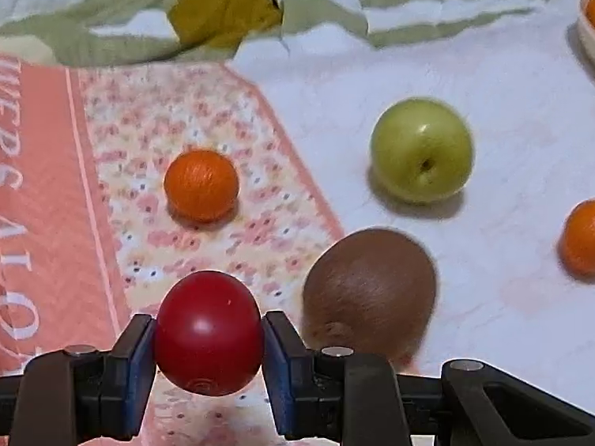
If this photo were printed on thin paper and viewed from the back against a light, which side would the green apple at pixel column 423, row 145 be on, right or left? left
In standard image coordinates, where y grows downward, which of the green apple at pixel column 423, row 145 or the red tomato at pixel column 208, row 337 has the smaller y value? the green apple
On a mirror-reversed display of this view, which side of the green apple at pixel column 423, row 145 would the red tomato at pixel column 208, row 337 show up on, right or left? right
Which side of centre would the red tomato at pixel column 208, row 337 appear on in a copy of this photo wrongly mirrored left-to-right twice, left or right? left
Poking the orange at pixel column 199, row 183 so it drifts away from the brown kiwi at pixel column 370, row 294: right or left side, as the camera sees it? right
